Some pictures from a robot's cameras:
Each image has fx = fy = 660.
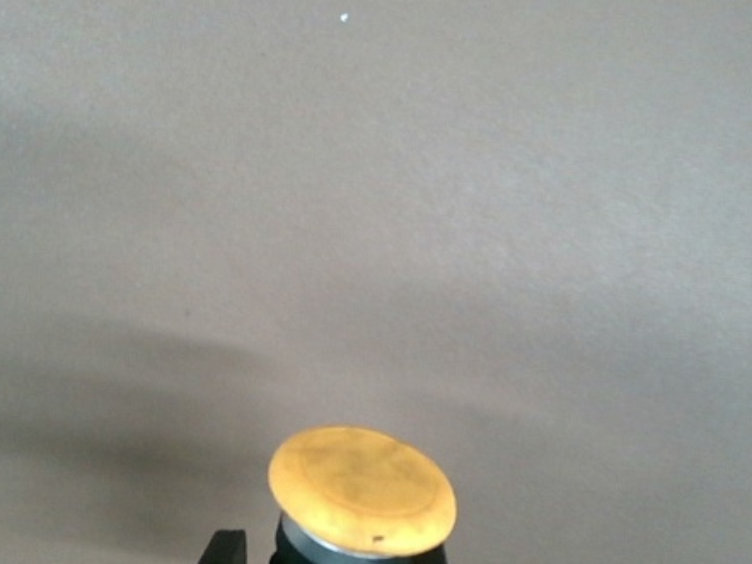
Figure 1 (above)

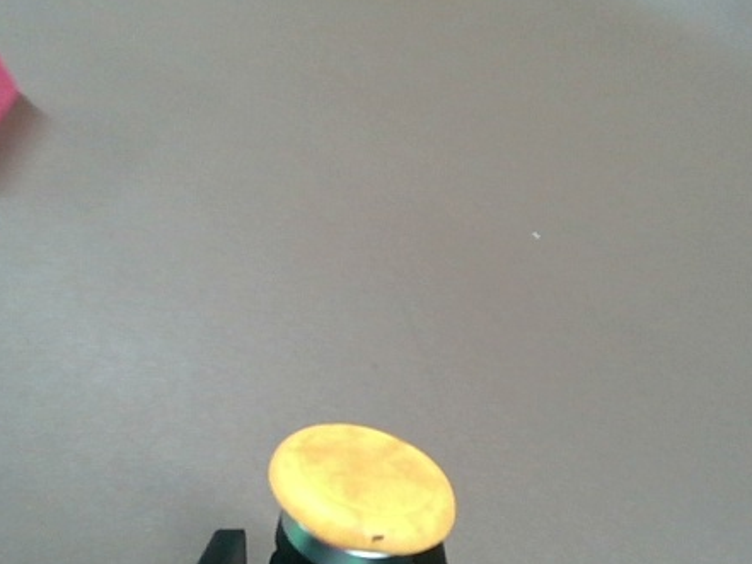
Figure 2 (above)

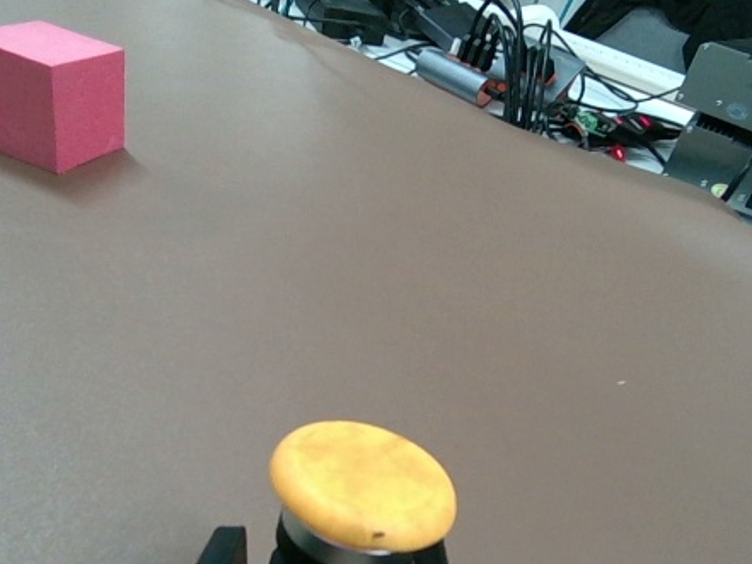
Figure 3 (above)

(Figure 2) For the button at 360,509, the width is 0.037 m.
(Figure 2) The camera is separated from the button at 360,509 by 0.120 m.
